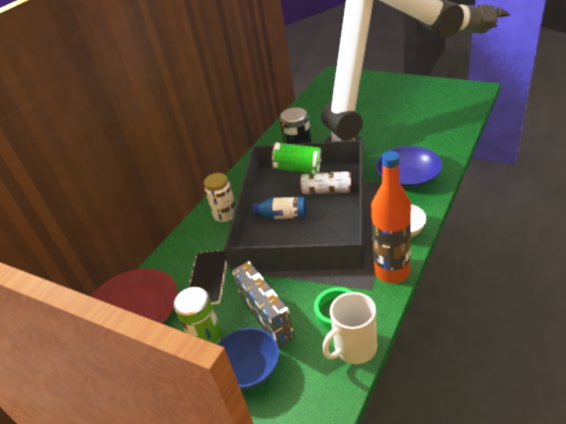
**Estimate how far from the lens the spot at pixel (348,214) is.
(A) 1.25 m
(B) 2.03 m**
A

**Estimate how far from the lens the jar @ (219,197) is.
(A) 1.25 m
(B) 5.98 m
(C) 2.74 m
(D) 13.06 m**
A

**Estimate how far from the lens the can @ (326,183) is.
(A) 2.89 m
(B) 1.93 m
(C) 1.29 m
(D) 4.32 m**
C

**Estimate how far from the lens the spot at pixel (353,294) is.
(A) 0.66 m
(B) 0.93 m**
B

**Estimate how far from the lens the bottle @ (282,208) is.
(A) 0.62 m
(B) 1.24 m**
B

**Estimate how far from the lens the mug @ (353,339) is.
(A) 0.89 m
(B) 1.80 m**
A

